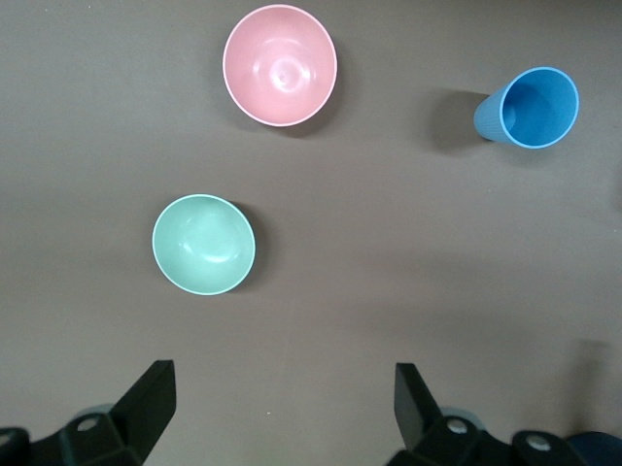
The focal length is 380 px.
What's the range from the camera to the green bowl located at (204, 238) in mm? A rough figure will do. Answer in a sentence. The depth is 534 millimeters.
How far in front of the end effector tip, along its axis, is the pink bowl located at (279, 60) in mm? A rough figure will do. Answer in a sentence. The pink bowl located at (279, 60) is 343 millimeters ahead.
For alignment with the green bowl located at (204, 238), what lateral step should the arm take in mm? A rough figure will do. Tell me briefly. Roughly 140 millimeters to the left.
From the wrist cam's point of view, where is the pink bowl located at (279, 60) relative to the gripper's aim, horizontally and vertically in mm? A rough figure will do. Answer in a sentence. I'd say 29 millimeters to the left and 243 millimeters up.
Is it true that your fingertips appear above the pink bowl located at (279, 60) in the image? No.
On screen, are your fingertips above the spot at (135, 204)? No.
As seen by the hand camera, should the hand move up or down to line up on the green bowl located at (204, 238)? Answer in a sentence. Shift up.
